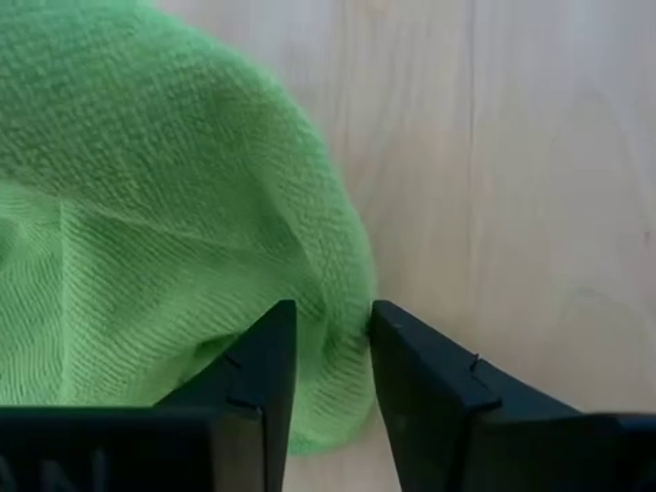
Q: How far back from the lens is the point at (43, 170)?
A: The point at (43, 170) is at a depth of 93mm.
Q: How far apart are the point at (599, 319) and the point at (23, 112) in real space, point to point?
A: The real-world distance between the point at (599, 319) and the point at (23, 112) is approximately 143mm.
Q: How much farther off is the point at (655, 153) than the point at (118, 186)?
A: The point at (655, 153) sits deeper in the scene than the point at (118, 186), by 22mm.
